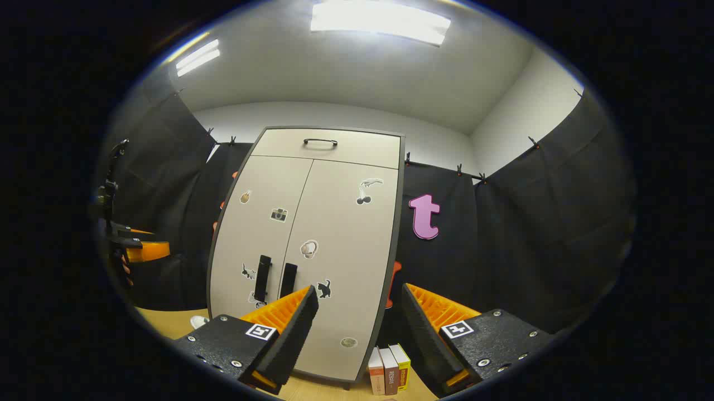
> please estimate depth for the cabinet at (329, 234)
a. 0.620 m b. 0.433 m c. 0.303 m
b.
> how far the cabinet at (329, 234) from the point at (225, 192)
a. 1.056 m b. 1.853 m c. 5.712 m d. 3.254 m
a.
> How much extra distance from the camera does the point at (225, 192) have compared with the point at (320, 161)?
a. 0.663 m b. 0.935 m c. 0.334 m d. 0.471 m
d.
> From this vantage point, how far off is the point at (329, 315)?
a. 0.716 m b. 0.167 m c. 0.346 m
c.
> For the point at (295, 153) and the point at (327, 219), whose distance to the camera is larger?
a. the point at (327, 219) b. the point at (295, 153)
b.
> How much distance lies between the point at (295, 153) and the point at (281, 285), point to point?
a. 0.276 m b. 0.762 m c. 0.166 m d. 0.458 m
d.
> Which is nearer to the camera, would you say: the point at (270, 196) or the point at (281, 285)?
a. the point at (281, 285) b. the point at (270, 196)
a.
